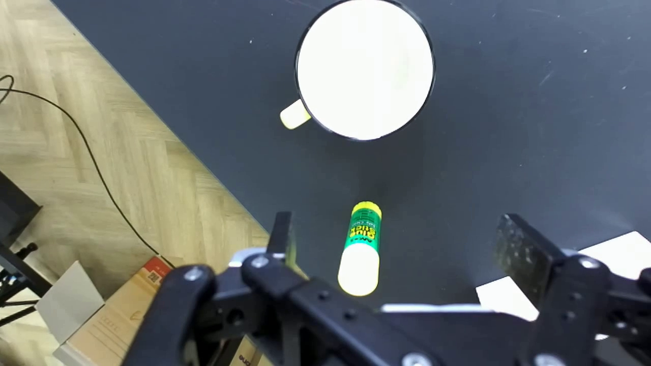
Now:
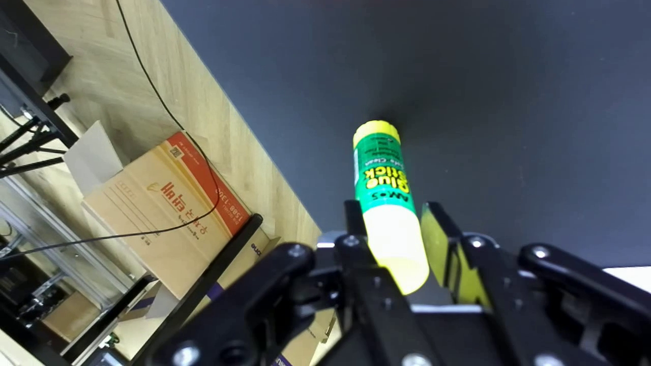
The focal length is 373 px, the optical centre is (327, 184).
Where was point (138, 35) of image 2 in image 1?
[110, 177]
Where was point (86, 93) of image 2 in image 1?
[56, 238]
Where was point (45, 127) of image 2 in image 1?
[12, 279]
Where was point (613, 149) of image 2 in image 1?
[491, 198]
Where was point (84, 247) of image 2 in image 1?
out of view
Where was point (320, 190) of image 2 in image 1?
[321, 264]
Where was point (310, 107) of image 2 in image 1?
[306, 207]
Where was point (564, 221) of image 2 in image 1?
[482, 247]
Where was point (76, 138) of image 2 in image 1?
[49, 284]
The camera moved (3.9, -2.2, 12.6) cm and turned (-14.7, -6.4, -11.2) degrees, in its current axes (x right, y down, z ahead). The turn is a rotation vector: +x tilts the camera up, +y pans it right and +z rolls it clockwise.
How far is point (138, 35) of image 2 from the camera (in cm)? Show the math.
Same point in image 1: (110, 177)
Lens distortion: small
Corrected for the turn = (110, 177) rotated by (14.7, 6.4, 11.2) degrees = (168, 44)
Disparity in x = 168 - 138 = 30 px
Pixels from centre = 168 - 327 = -159 px
Depth = (focal length * move right - pixels from centre * move ahead) / disparity = (373 * 3.9 - (-159) * 12.6) / 30 = (1454.7 - (-2003.4)) / 30 = 3458.1 / 30 = 115.3 cm
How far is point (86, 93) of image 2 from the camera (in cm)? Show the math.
Same point in image 1: (56, 238)
Lens distortion: small
Corrected for the turn = (56, 238) rotated by (14.7, 6.4, 11.2) degrees = (116, 95)
Disparity in x = 116 - 86 = 30 px
Pixels from centre = 116 - 327 = -211 px
Depth = (focal length * move right - pixels from centre * move ahead) / disparity = (373 * 3.9 - (-211) * 12.6) / 30 = (1454.7 - (-2658.6)) / 30 = 4113.3 / 30 = 137.1 cm
